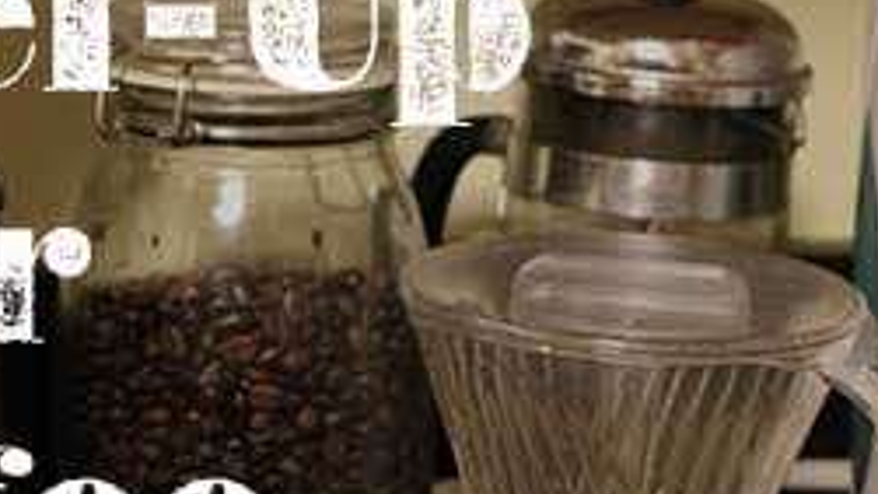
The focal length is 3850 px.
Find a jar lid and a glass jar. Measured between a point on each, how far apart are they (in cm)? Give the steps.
Jar lid: at (229, 78), depth ≈ 109.8 cm
Glass jar: at (257, 303), depth ≈ 111.5 cm
Gap in the image plane ≈ 6.3 cm
Depth gap = 111.5 − 109.8 = 1.7 cm
Total distance = √(gap in the image plane² + depth gap²) = √(6.3² + 1.7²) = 6.5 cm
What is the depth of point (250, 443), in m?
1.121
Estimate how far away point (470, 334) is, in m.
1.041
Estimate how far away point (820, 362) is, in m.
1.030
